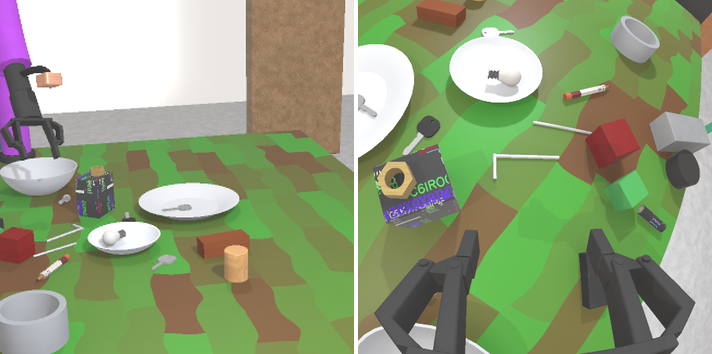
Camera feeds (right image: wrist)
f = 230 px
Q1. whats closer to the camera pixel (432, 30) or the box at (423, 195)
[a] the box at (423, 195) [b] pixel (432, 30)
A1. a

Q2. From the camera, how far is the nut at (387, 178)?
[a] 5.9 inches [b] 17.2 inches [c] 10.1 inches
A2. a

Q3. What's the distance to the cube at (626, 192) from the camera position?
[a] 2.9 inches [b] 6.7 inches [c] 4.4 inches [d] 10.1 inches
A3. d

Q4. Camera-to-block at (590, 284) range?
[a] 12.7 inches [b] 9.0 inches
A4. b

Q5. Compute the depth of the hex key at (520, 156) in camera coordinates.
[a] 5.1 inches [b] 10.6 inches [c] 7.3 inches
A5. b

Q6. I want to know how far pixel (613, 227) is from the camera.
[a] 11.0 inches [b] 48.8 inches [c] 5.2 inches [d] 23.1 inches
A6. a

